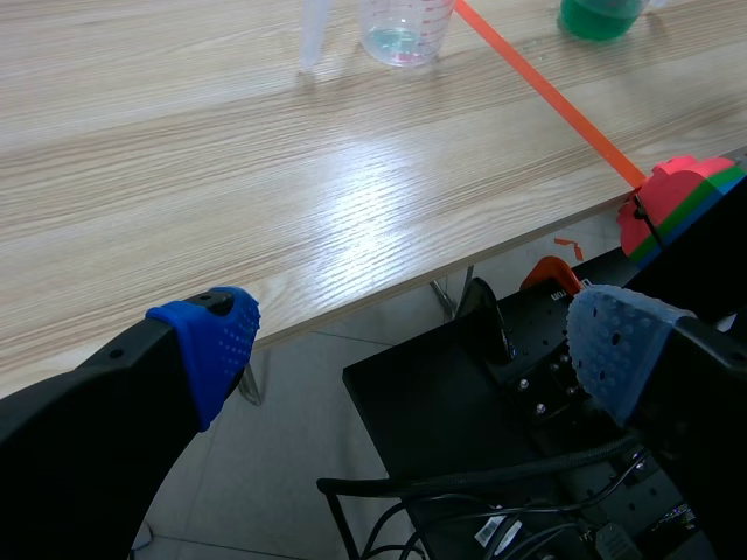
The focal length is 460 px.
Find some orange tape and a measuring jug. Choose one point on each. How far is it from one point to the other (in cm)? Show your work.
Orange tape: at (590, 133), depth: about 38.8 cm
Measuring jug: at (403, 32), depth: about 37.8 cm
Offset in the image plane: about 17.9 cm
Depth offset = 38.8 - 37.8 = 1.0 cm
Straight-line distance = sqrt(offset in the image plane^2 + depth offset^2) = sqrt(17.9^2 + 1.0^2) = 17.9 cm
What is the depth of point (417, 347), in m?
0.53
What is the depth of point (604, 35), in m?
0.46
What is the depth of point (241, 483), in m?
0.87
